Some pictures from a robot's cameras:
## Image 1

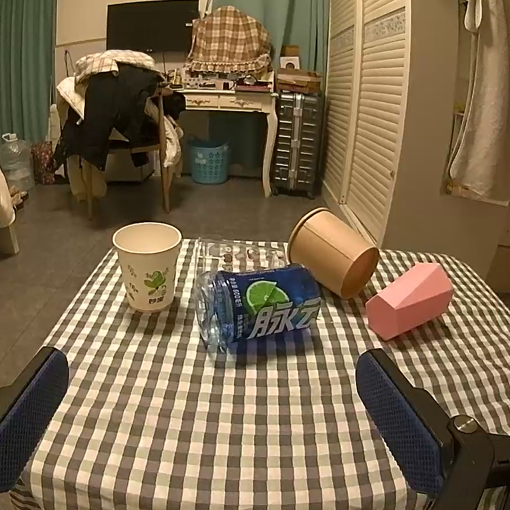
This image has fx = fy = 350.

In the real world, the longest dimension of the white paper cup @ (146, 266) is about 9.8 cm.
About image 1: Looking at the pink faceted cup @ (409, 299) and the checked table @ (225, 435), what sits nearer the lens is the checked table.
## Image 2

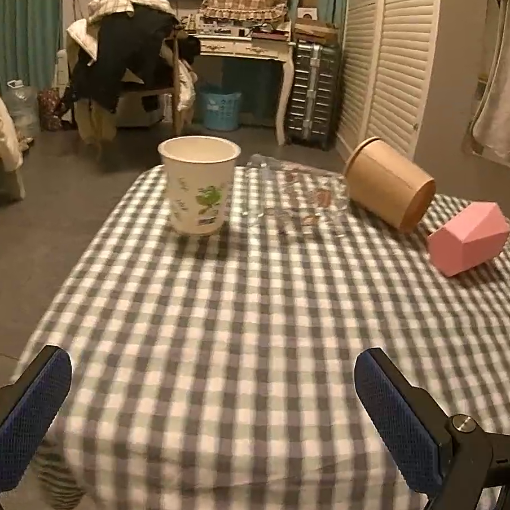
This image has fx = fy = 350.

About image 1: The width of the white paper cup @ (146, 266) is 5.8 cm.
